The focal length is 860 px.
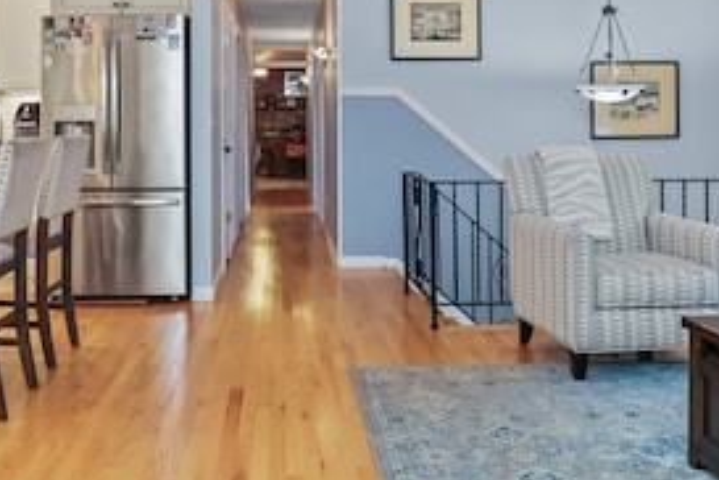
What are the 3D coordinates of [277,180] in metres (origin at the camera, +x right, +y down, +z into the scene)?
(-1.66, -1.22, 17.15)

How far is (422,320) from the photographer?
16.2 ft

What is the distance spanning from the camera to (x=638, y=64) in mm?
6937

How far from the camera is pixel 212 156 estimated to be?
558 centimetres

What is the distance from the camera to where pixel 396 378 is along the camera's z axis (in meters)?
3.74

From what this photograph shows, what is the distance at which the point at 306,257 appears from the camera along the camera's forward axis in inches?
286

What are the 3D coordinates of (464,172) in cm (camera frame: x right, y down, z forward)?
(83, -56, 692)

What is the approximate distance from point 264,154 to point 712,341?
15.5 m

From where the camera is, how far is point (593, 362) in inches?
158

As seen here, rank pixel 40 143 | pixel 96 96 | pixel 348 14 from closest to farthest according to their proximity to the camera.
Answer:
pixel 40 143 < pixel 96 96 < pixel 348 14

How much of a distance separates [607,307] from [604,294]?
57mm

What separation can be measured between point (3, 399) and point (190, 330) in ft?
4.77

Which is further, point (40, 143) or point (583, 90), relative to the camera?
point (583, 90)

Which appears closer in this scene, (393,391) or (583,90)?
(393,391)

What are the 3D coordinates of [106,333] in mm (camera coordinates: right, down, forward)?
(-1344, 484, 4540)

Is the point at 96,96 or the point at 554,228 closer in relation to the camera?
the point at 554,228

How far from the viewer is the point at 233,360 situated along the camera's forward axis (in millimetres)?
4052

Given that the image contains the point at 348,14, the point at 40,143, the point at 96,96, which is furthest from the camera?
the point at 348,14

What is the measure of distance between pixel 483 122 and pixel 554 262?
127 inches

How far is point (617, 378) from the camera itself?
12.4 feet

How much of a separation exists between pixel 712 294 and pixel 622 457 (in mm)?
1165

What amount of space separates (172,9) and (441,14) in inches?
91.4

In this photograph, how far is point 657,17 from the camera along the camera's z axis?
691cm
